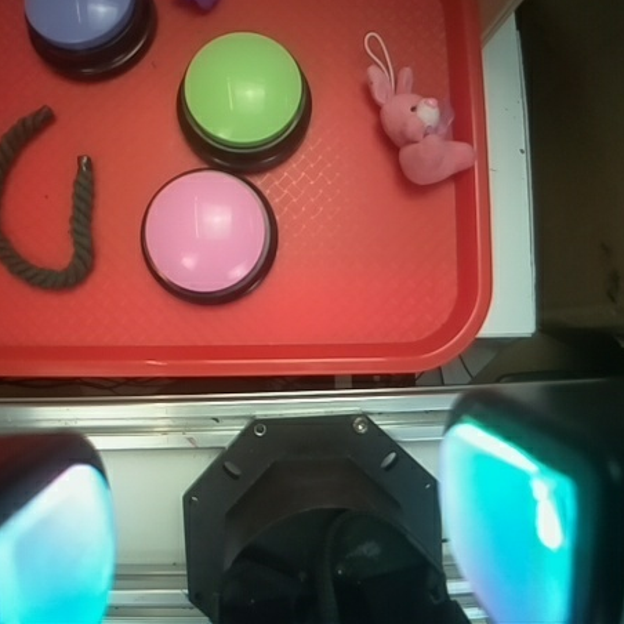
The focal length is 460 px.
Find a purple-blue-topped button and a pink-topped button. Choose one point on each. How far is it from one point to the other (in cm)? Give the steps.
Purple-blue-topped button: pixel (86, 7), depth ≈ 26.5 cm
Pink-topped button: pixel (206, 228), depth ≈ 26.7 cm
Offset in the image plane ≈ 15.6 cm
Depth offset = 26.7 − 26.5 = 0.2 cm
Total distance = √(offset in the image plane² + depth offset²) = √(15.6² + 0.2²) = 15.6 cm
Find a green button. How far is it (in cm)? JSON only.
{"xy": [247, 89], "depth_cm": 26.7}
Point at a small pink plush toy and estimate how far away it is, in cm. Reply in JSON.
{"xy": [418, 130], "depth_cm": 27.6}
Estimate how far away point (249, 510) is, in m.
0.231
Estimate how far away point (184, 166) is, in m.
0.295
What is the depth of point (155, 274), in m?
0.280
